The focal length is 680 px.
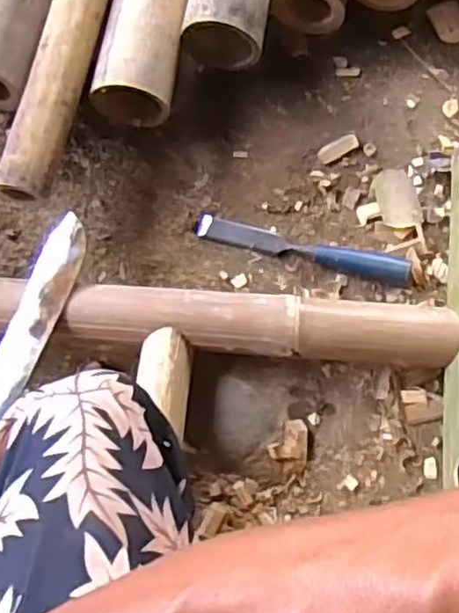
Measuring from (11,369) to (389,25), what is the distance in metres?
0.55

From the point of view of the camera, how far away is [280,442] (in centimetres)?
64.6

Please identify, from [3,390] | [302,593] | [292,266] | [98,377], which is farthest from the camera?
[292,266]

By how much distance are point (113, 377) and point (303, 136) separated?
1.136 ft

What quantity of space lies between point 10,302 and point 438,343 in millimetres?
398

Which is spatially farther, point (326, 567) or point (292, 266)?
point (292, 266)

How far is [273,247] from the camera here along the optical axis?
0.71 metres

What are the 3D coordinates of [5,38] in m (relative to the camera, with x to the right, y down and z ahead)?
(-0.215, -0.260, 0.661)

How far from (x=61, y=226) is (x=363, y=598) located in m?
0.53

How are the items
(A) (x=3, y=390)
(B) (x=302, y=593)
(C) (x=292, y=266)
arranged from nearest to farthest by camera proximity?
1. (B) (x=302, y=593)
2. (A) (x=3, y=390)
3. (C) (x=292, y=266)

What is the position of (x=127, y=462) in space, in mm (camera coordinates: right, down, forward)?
(-72, 111, 510)

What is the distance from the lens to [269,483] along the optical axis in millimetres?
651

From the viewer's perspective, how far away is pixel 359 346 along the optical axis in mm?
613

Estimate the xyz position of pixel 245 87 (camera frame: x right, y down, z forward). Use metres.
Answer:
(0.018, -0.248, 0.749)

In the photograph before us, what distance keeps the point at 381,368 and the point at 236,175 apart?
0.840 ft

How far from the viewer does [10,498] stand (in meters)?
0.50

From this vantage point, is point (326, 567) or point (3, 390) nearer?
point (326, 567)

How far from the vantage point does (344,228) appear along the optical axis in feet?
2.32

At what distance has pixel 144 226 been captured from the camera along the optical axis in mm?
744

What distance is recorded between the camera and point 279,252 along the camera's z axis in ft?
2.33

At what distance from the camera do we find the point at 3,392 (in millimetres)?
623

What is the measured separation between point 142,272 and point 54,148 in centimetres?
15.4

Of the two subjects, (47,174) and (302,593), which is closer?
(302,593)
